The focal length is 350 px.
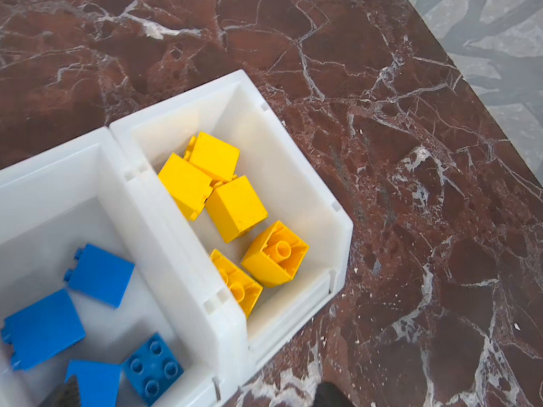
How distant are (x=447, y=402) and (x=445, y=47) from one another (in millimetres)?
535

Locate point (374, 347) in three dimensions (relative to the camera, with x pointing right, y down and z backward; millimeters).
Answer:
(86, 120, -343)

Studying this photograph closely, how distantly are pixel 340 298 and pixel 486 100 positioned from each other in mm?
478

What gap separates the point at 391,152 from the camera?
45.4cm

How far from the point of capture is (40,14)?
297 millimetres

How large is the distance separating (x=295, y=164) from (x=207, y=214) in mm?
88

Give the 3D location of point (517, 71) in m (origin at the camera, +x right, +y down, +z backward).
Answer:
(0.353, -0.185, -0.615)

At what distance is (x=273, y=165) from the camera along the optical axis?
28.9 centimetres

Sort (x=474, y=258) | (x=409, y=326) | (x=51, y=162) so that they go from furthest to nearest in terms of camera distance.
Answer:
(x=474, y=258)
(x=409, y=326)
(x=51, y=162)

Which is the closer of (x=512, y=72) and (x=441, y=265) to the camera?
(x=441, y=265)

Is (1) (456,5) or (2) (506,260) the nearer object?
(2) (506,260)

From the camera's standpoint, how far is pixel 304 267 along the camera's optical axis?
312mm

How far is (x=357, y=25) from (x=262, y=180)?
0.33 meters

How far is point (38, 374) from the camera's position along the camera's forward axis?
0.20 m

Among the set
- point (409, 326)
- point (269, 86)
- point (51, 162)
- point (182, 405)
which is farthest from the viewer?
point (269, 86)

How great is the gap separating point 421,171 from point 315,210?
0.23 metres

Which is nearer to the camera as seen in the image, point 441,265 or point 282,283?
point 282,283

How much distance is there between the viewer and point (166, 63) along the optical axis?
0.35 meters

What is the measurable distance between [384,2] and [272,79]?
0.28 metres

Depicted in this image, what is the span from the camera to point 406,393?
0.34 metres

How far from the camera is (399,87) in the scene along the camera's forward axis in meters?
0.51

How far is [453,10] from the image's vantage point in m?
0.65

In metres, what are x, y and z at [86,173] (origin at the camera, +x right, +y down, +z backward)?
(-0.126, -0.019, -0.220)
